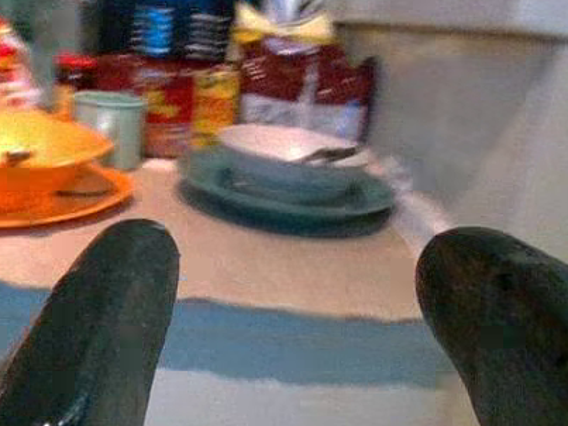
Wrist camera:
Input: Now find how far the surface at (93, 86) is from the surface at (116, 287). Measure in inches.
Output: Around 27.8 inches.
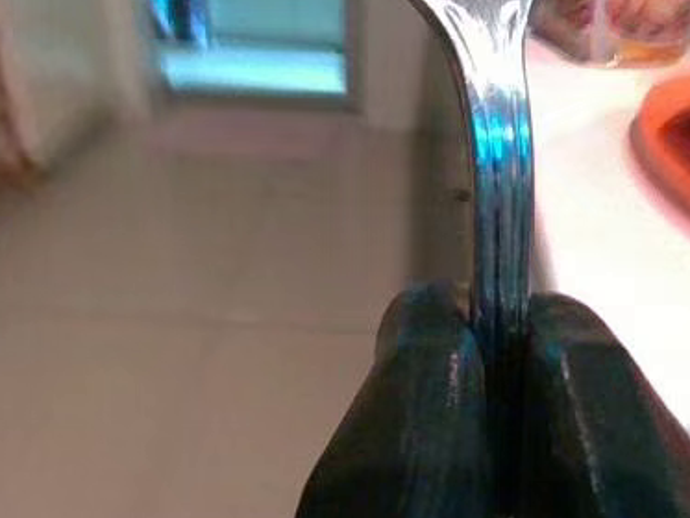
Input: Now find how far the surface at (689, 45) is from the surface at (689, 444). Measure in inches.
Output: Around 19.3 inches.
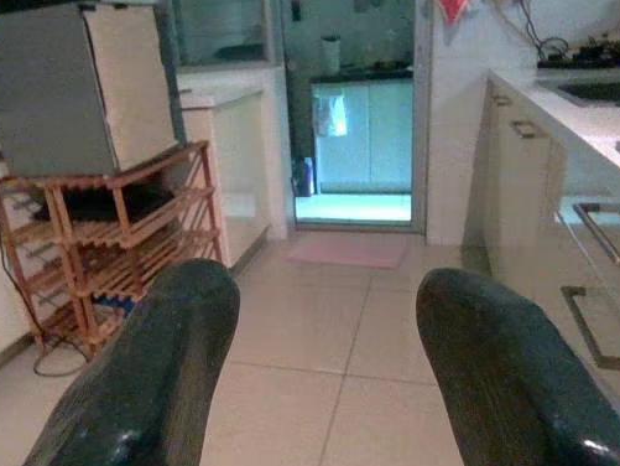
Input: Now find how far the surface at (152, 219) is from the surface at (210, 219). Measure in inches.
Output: Around 13.6 inches.
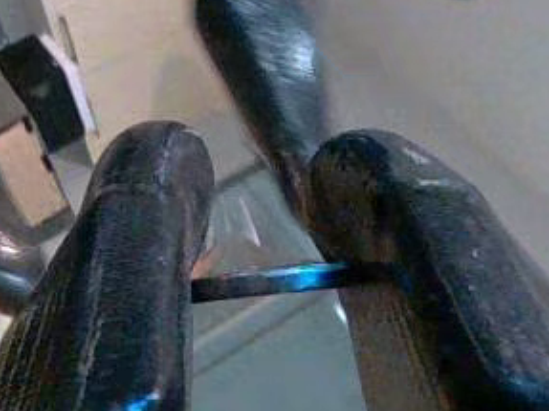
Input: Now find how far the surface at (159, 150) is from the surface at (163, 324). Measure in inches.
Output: Around 1.0 inches.
